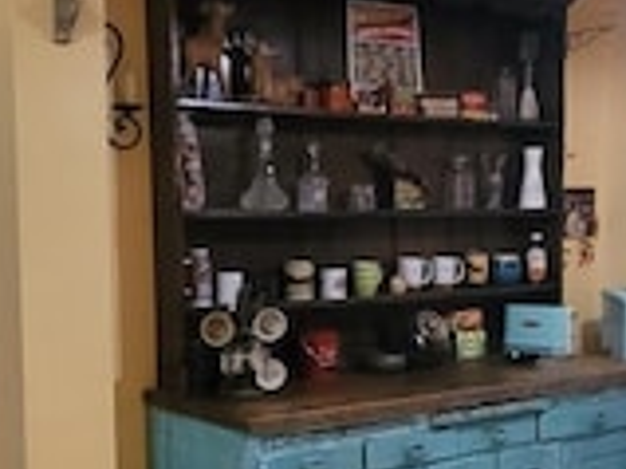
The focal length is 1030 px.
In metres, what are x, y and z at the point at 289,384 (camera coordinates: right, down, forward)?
(-0.08, 0.46, 3.12)

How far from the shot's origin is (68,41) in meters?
2.61

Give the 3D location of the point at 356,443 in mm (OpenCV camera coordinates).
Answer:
(108, 576, 2797)

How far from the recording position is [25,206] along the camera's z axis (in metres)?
2.54

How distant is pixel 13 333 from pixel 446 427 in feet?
4.17

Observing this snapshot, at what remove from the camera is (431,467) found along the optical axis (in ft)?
9.73

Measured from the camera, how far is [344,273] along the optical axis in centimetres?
340

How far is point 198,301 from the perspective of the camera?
306cm

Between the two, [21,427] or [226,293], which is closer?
[21,427]

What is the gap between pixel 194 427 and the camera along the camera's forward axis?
9.20 feet

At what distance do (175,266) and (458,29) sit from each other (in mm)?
1506

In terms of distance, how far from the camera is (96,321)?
8.79 ft

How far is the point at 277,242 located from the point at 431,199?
67 cm

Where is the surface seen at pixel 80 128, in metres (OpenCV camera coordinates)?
(-0.61, -0.27, 2.64)

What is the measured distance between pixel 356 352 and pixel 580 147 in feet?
4.43

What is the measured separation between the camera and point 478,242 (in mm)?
3894

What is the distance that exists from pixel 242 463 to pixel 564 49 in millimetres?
2183

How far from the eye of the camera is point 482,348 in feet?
12.4

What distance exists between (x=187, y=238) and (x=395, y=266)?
0.85m
